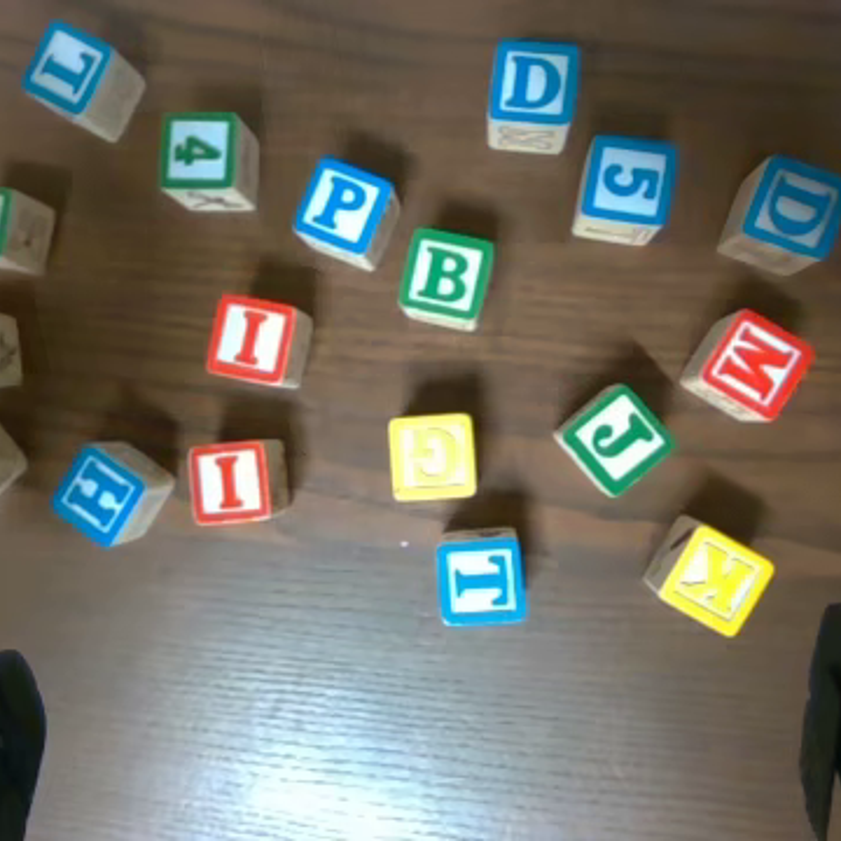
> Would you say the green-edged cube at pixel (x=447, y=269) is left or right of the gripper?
right
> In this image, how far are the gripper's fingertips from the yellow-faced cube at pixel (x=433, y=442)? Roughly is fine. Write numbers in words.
one hundred eighty-five millimetres
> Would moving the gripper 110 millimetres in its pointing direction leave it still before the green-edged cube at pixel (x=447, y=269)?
yes
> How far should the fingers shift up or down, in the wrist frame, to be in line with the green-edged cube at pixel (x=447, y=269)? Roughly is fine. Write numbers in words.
five millimetres up
